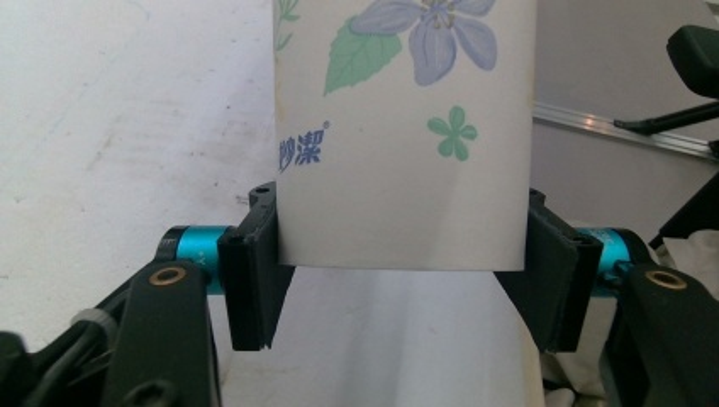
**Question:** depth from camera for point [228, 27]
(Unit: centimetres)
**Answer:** approximately 31.8 cm

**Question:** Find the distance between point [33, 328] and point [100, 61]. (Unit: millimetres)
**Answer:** approximately 204 mm

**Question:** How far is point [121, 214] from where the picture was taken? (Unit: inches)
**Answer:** approximately 8.2 in

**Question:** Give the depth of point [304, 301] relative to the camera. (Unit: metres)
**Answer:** approximately 0.190 m

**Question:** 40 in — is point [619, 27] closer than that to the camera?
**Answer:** no

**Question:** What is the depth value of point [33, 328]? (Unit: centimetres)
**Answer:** approximately 17.1 cm

